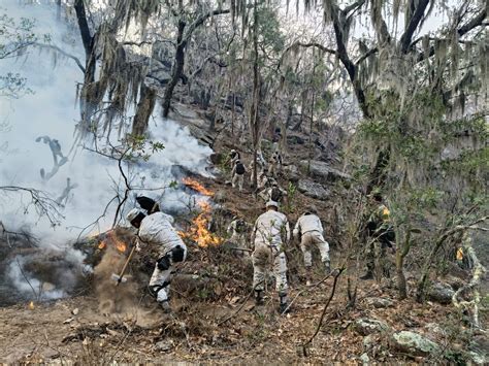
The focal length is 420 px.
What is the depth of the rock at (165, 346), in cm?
511.7
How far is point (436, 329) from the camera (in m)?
5.273
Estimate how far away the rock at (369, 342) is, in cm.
482.0
